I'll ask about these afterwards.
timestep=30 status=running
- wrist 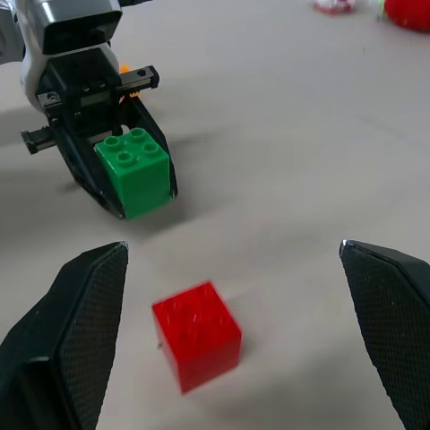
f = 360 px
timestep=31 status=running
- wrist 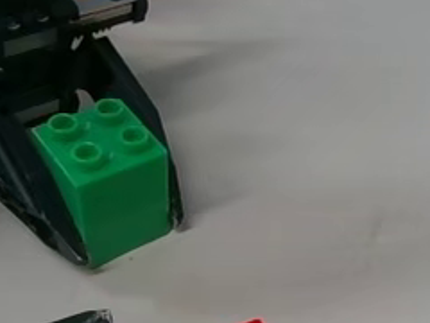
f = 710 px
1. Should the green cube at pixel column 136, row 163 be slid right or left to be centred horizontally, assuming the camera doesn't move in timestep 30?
right
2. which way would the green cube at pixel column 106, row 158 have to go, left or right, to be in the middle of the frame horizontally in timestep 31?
right
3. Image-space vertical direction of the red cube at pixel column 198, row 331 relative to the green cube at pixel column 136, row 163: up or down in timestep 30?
down
